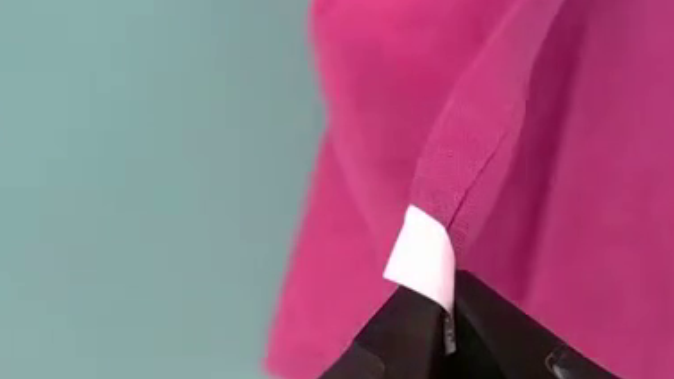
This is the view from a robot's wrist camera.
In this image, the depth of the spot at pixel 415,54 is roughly 9.5 inches.
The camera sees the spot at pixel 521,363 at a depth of 2.6 inches.
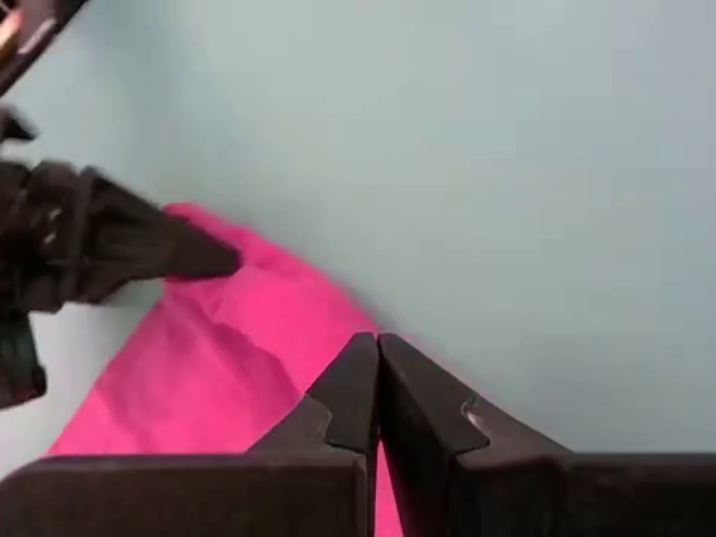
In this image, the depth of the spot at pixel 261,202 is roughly 10.3 inches.
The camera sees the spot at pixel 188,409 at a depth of 8.7 inches.
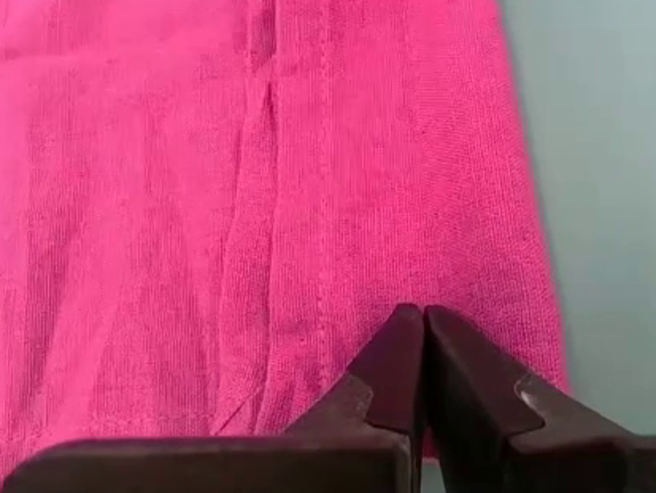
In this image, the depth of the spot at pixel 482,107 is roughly 4.4 inches.
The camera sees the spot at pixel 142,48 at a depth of 5.5 inches.
